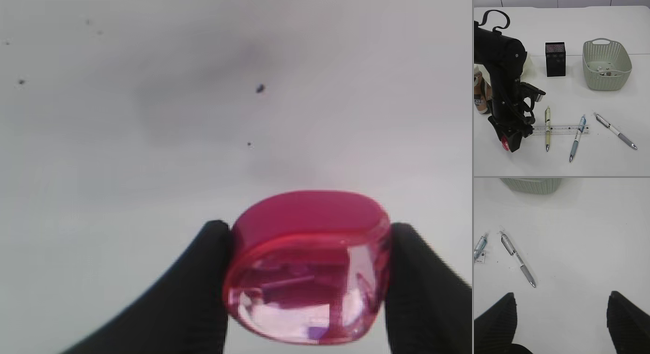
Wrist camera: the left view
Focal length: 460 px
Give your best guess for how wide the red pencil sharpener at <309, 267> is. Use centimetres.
About 3.6 centimetres across.
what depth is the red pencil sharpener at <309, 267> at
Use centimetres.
Close to 10.2 centimetres.
